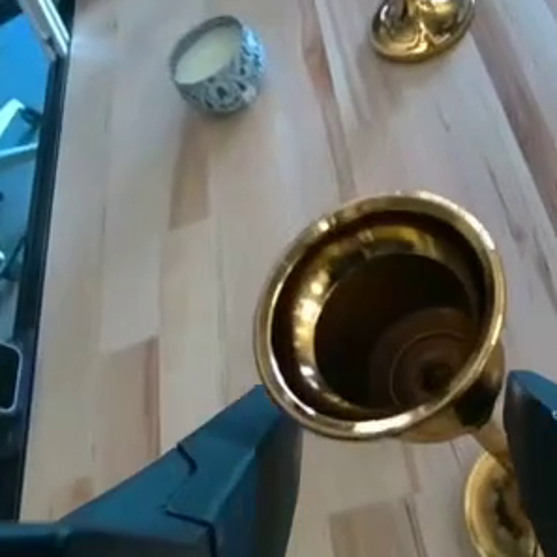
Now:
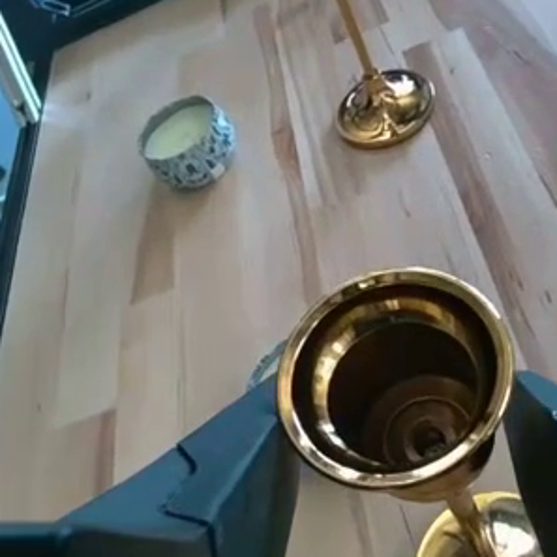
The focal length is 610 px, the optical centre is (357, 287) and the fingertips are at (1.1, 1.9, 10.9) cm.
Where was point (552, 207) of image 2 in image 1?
out of view
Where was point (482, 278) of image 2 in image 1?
[528, 192]
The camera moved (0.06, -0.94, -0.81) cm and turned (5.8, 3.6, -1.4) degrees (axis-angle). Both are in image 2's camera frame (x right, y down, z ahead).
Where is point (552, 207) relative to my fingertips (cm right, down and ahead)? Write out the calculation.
Match in image 1: out of view, so can't triangulate
Estimated depth: about 32.1 cm
Right of the camera = (x - centre x) * depth / focal length = (552 - 357) * 32.1 / 610 = 10.3 cm
Down from the camera = (y - centre y) * depth / focal length = (207 - 287) * 32.1 / 610 = -4.2 cm
Offset = (right, down, depth) - fingertips = (10.3, -4.2, 32.1) - (1.1, 1.9, 10.9) = (9.2, -6.1, 21.2) cm
If I closed now, would that point be between the fingertips? no
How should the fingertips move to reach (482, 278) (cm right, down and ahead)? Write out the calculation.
Match in image 1: (528, 192)
Lens distortion: small
Without the rotation = (528, 192) rotated by (-5.8, -3.6, 1.4) degrees = (487, 259)
Parallax in y = 259 - 278 = -19 px
Pixels from centre = 259 - 287 = -28 px
Depth = (focal length * move down - pixels from centre * move ahead) / parallax = (610 * (-0.94) - (-28) * (-0.81)) / (-19) = (-573.4 - 22.68) / (-19) = -596.08 / (-19) = 31.4 cm
Right of the camera = (x - centre x) * depth / focal length = (482 - 357) * 31.4 / 610 = 6.4 cm
Down from the camera = (y - centre y) * depth / focal length = (278 - 287) * 31.4 / 610 = -0.5 cm
Offset = (right, down, depth) - fingertips = (6.4, -0.5, 31.4) - (1.1, 1.9, 10.9) = (5.3, -2.4, 20.5) cm
If I closed now, would that point be between the fingertips? no
